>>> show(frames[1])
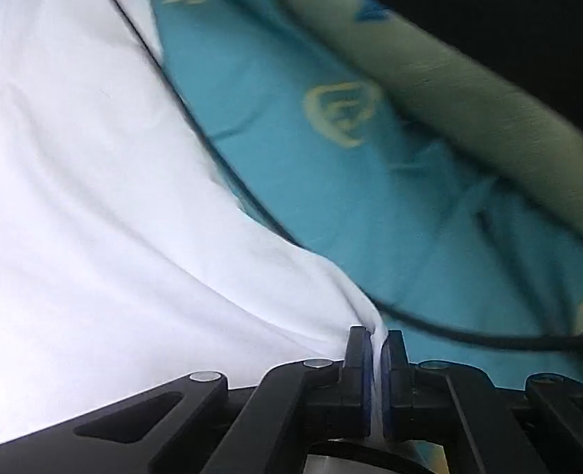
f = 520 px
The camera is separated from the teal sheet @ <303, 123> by 34.5 cm.
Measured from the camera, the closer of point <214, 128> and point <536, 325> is point <536, 325>.
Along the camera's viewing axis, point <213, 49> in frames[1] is 37.8 cm out.
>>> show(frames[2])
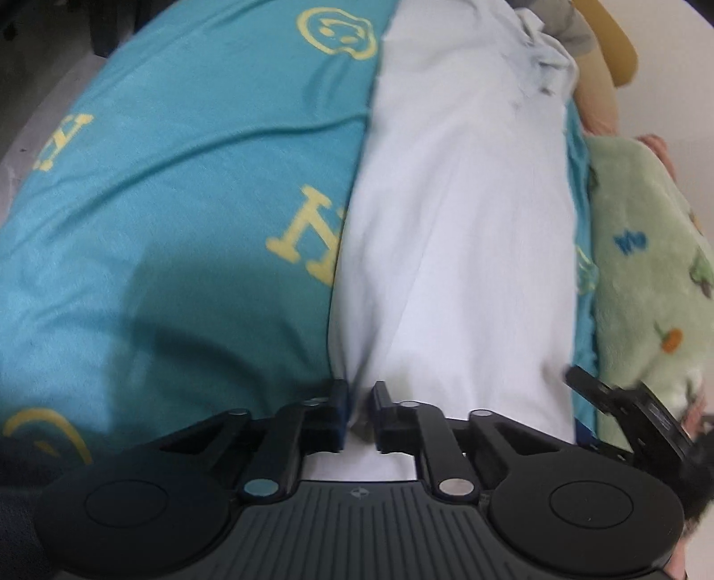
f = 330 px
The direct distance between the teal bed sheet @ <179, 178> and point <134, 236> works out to 3.6 cm.
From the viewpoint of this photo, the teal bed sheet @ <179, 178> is 13.4 cm away.
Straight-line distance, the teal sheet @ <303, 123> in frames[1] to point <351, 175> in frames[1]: 5.5 cm.
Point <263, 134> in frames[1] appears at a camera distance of 33.0 cm.
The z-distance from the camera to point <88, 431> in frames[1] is 8.1 cm.
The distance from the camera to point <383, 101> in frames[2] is 18.7 cm.
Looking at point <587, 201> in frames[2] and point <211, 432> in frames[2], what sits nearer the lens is point <211, 432> in frames[2].
